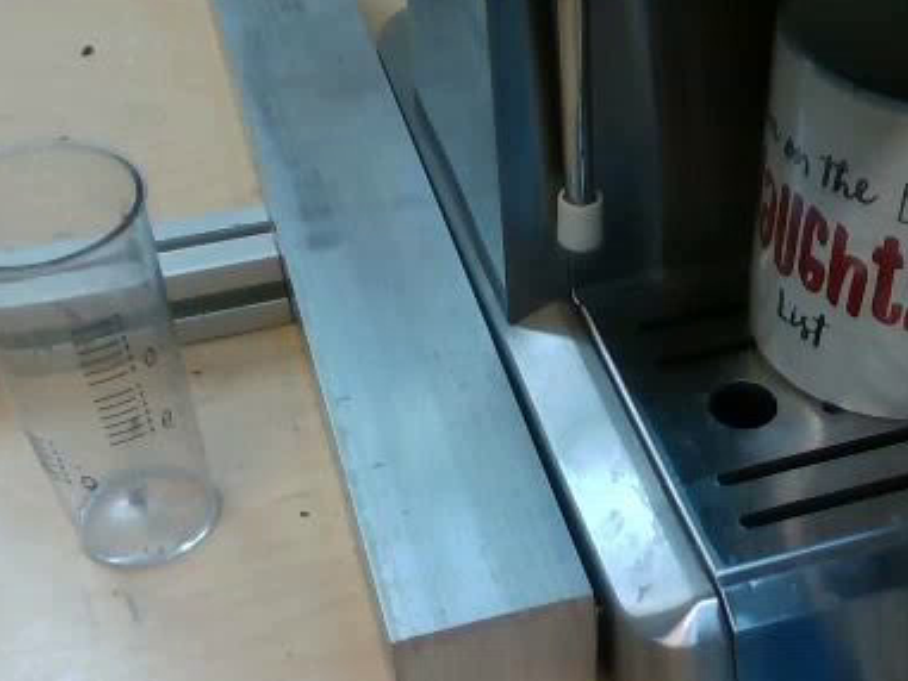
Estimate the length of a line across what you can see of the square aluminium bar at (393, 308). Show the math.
Real size ≈ 5.0 cm
Edges: (304, 332), (470, 288)
Apparent size = sqrt((470 - 304)^2 + (332 - 288)^2) = 172 px
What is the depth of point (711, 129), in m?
0.39
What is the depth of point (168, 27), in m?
0.62
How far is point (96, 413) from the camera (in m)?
0.37
